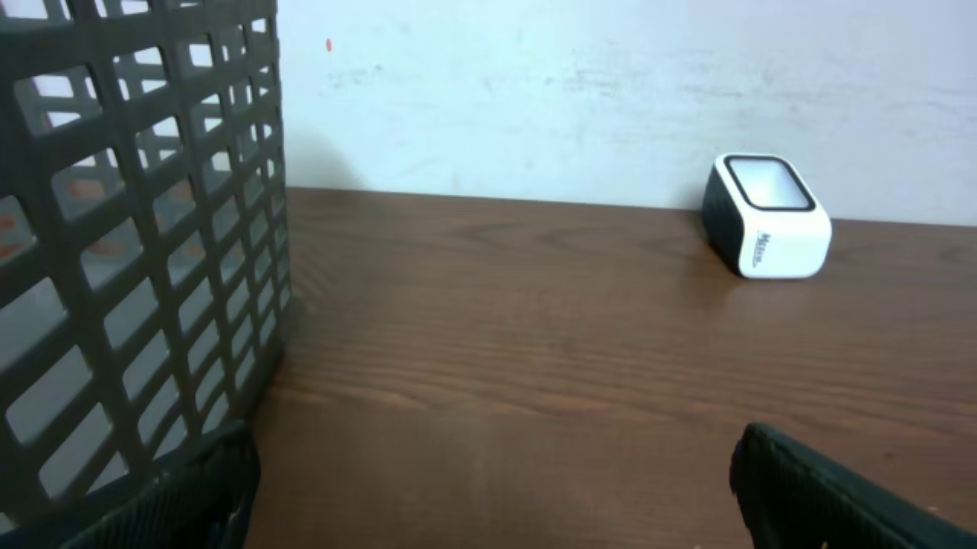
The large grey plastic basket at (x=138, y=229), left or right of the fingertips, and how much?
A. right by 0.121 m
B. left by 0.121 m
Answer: B
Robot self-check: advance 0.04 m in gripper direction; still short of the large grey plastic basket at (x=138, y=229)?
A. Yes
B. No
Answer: A
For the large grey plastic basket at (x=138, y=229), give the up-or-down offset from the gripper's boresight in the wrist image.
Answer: up by 0.012 m
